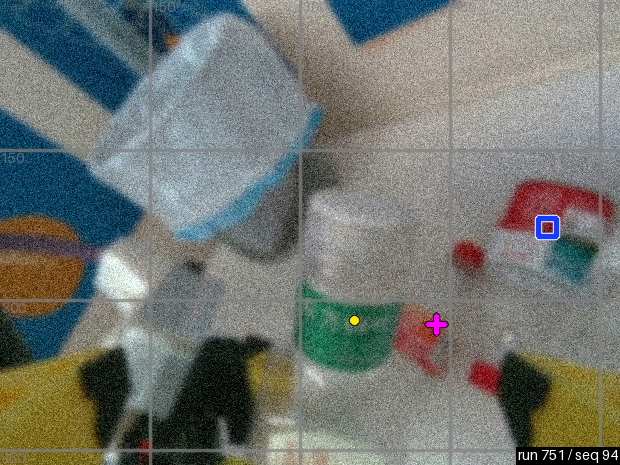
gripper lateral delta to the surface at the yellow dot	Right: 1.4 centimetres
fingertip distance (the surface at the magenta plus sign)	26.7 centimetres
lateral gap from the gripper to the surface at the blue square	Right: 19.9 centimetres
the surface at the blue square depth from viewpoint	31.9 centimetres
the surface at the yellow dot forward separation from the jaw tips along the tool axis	3.2 centimetres
